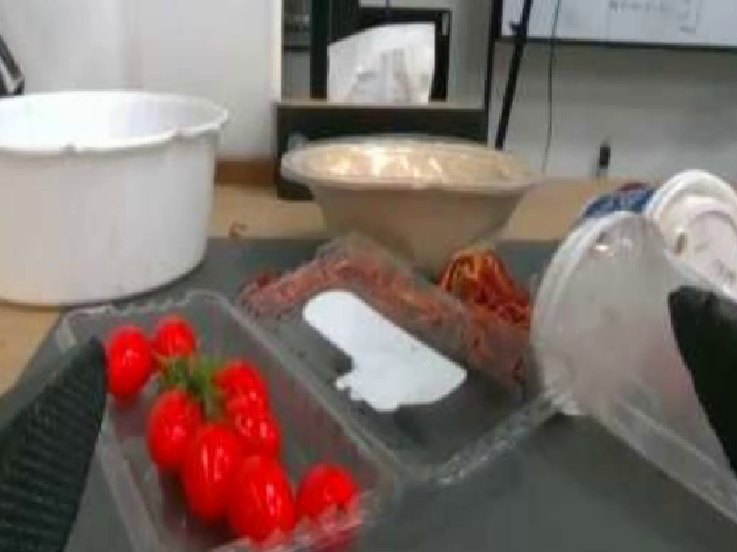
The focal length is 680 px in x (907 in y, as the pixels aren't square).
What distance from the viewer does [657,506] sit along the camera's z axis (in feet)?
1.020

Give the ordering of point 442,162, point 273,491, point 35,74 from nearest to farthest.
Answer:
point 273,491
point 442,162
point 35,74

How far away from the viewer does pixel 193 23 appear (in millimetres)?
731

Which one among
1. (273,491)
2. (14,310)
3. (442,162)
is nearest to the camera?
(273,491)

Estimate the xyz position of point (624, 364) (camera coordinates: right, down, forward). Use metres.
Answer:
(0.117, 0.030, 0.315)

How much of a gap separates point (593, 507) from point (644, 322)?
66 mm

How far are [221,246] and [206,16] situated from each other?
251 mm

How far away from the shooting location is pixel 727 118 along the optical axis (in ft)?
10.397

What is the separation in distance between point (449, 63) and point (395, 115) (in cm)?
211.7

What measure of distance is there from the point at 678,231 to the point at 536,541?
0.665 feet

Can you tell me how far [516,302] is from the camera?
0.465 metres

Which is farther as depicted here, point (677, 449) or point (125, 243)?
point (125, 243)

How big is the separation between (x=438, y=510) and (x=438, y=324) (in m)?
0.098

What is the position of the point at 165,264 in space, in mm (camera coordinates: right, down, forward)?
(-146, -6, 487)

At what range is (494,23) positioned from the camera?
2.522 metres

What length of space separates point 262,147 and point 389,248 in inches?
12.69

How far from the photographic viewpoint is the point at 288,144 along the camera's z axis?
70.3 centimetres

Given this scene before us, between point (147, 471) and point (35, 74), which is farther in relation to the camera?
point (35, 74)

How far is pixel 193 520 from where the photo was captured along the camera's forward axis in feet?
0.882

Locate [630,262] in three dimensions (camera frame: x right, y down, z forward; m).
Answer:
(0.124, -0.005, 0.326)

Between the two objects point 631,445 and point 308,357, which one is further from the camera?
point 308,357

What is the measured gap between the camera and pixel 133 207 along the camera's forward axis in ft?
1.478

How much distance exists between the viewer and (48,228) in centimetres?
43.2
